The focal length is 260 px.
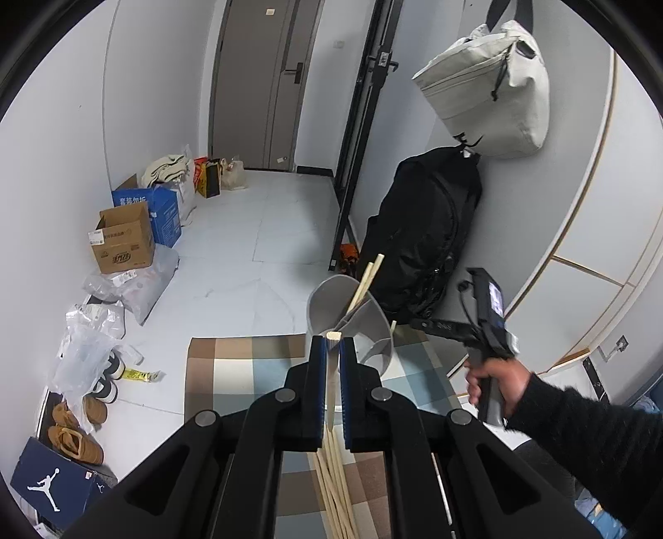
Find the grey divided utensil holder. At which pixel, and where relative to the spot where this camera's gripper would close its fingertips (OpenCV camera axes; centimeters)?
(352,328), offset (2.8, 2.3, 19.2)

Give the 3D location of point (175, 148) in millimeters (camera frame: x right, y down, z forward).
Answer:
(-1154, -995, 1439)

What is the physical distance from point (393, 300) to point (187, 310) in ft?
2.620

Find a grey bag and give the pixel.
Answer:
[489, 87]

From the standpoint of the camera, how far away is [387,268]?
1.809ft

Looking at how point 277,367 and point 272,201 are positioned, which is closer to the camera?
point 277,367

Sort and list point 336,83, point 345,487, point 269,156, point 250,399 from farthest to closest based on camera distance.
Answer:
point 269,156 → point 336,83 → point 250,399 → point 345,487

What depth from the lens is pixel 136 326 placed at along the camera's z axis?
788mm

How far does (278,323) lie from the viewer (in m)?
0.967

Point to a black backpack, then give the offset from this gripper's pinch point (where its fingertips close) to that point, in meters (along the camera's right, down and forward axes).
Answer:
(423, 241), offset (0.176, -0.115, 0.329)

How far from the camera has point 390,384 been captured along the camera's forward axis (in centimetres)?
39.4

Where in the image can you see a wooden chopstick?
[332,386]

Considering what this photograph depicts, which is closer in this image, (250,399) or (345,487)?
(345,487)

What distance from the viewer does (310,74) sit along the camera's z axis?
1.656 metres

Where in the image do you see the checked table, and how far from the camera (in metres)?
(232, 369), 0.363 metres

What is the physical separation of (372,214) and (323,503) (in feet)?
3.766

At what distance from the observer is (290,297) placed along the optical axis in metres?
1.083

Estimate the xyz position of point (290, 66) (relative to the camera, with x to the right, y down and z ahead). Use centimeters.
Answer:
(-34.6, -185.6, 158.9)

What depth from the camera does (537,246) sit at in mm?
314

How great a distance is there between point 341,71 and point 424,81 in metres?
2.047

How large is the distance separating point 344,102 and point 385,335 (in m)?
2.270

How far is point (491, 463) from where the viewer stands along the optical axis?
46mm
